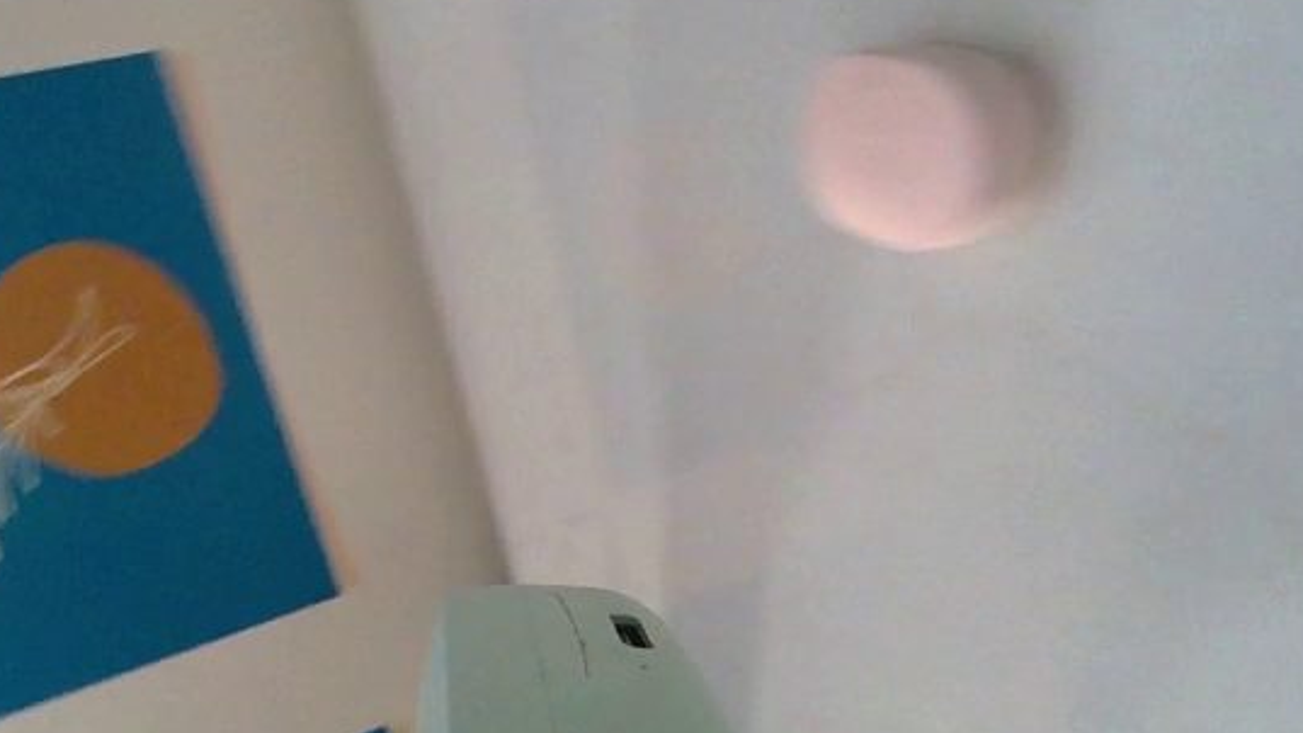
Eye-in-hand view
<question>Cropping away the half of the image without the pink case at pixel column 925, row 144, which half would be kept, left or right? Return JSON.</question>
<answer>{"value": "right"}</answer>
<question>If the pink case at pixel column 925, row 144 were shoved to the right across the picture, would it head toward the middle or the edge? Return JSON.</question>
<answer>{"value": "the edge"}</answer>
